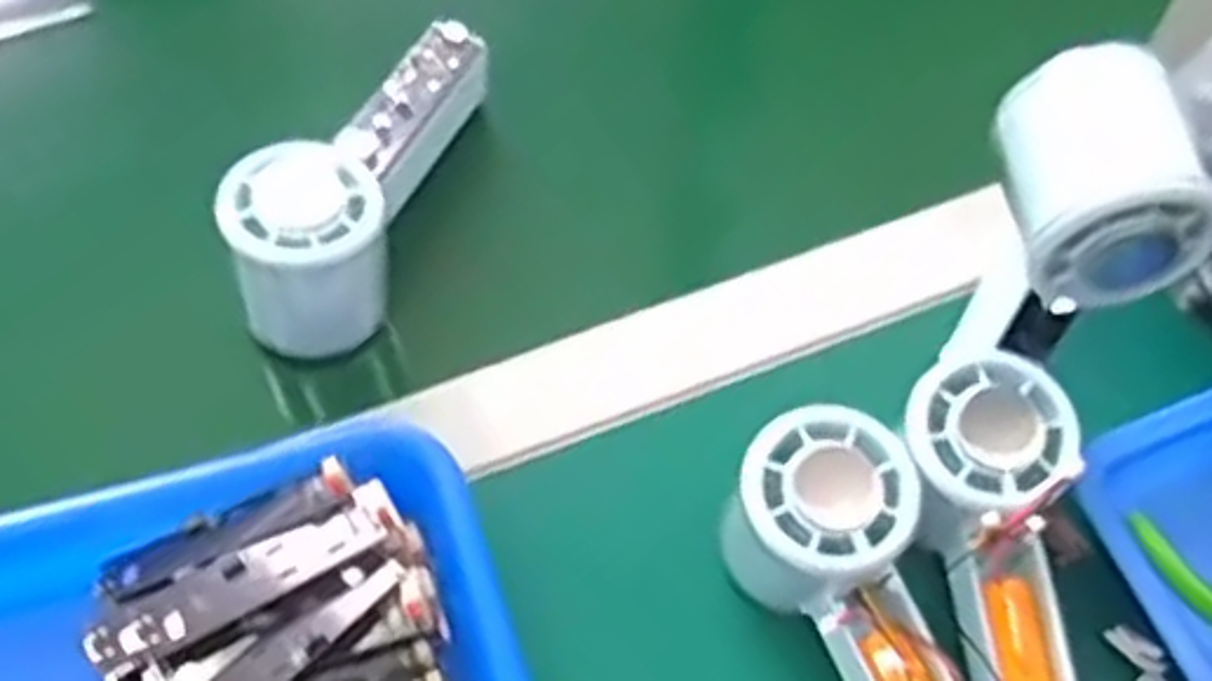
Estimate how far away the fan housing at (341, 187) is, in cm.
52.3
